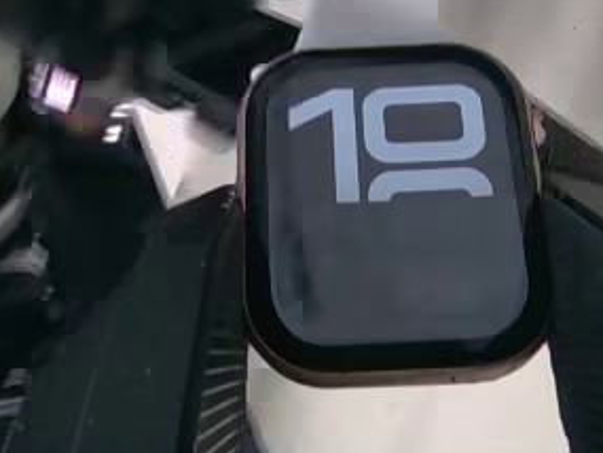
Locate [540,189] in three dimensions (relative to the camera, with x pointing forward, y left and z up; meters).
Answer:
(0.095, -0.027, 0.004)

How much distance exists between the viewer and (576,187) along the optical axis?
0.305ft

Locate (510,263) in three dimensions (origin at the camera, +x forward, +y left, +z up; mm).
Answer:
(91, -23, -4)

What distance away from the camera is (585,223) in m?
0.083

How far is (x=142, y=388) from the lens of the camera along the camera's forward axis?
65mm

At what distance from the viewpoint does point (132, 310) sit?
0.073 meters

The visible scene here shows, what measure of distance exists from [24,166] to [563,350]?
233 millimetres

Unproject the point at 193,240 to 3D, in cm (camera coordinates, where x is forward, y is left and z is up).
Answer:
(8.3, 1.1, -0.1)

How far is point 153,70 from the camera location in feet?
0.473

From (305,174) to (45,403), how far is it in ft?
0.132

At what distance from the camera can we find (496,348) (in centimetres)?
8.9

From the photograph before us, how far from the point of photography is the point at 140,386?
66mm

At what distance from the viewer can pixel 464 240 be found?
0.092 metres

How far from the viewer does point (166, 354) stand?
0.223ft
